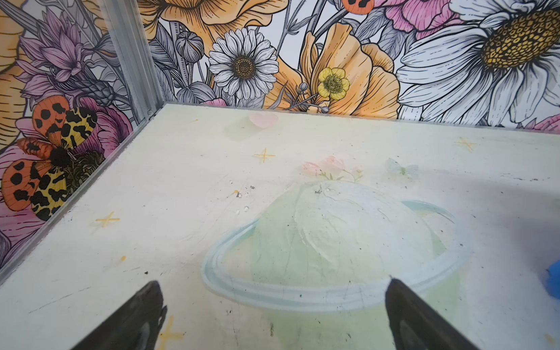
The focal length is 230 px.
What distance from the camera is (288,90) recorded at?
43.8cm

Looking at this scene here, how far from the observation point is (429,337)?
0.074 m

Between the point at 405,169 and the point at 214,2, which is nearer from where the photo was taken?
the point at 405,169

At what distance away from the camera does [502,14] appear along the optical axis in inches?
13.20

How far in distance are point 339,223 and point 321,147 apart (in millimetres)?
130

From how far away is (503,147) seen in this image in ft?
1.216

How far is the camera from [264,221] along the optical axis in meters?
0.251

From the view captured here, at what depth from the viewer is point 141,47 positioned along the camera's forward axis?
398 mm

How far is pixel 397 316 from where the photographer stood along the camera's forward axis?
0.300ft

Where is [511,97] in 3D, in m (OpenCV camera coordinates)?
(0.418, -0.132, 0.412)

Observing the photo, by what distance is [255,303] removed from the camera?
19.2cm

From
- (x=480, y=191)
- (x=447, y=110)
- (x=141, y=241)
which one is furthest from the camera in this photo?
(x=447, y=110)

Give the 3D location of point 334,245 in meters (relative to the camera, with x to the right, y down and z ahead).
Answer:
(0.055, 0.066, 0.233)

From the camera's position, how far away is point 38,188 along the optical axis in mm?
277

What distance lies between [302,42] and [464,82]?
0.296 m

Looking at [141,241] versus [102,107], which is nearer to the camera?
[141,241]

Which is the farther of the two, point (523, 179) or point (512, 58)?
point (512, 58)

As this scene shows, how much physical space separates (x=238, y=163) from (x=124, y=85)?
0.278 metres

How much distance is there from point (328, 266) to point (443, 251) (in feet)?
0.395

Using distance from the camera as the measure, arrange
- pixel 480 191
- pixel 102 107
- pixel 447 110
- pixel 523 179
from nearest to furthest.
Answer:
pixel 480 191, pixel 523 179, pixel 102 107, pixel 447 110

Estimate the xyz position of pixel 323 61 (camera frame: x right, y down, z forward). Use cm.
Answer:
(7.8, -18.9, 40.0)

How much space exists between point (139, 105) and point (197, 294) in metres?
0.385

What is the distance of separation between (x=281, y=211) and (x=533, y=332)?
22.5cm
